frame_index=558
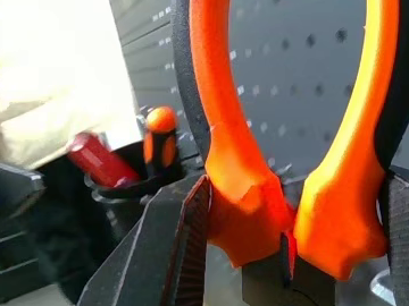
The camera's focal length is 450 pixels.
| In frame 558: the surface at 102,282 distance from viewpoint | 0.07 meters |
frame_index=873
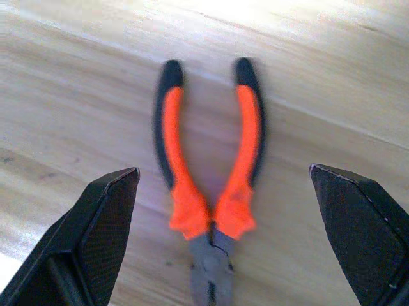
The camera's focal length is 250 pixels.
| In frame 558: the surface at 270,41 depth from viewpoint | 0.27 meters |
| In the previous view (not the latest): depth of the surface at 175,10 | 0.10 meters |
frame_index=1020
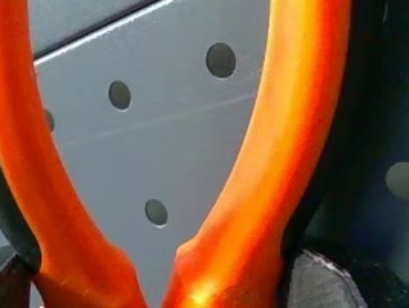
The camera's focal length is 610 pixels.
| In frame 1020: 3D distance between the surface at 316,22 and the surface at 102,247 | 0.04 meters |
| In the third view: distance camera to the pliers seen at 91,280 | 0.08 meters |
